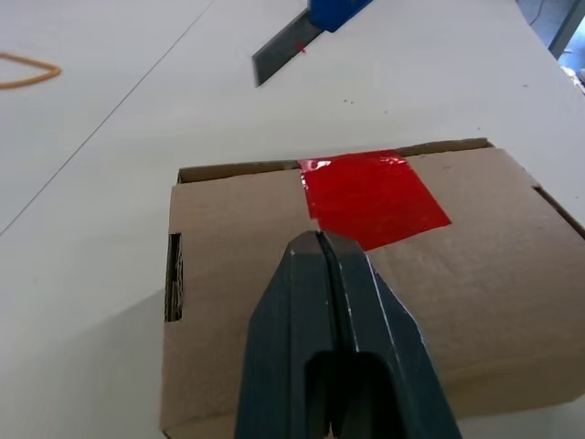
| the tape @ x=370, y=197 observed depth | 128mm |
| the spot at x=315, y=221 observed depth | 120mm |
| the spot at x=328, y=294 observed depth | 65mm |
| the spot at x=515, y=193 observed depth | 131mm |
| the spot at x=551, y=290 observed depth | 102mm |
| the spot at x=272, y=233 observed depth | 116mm |
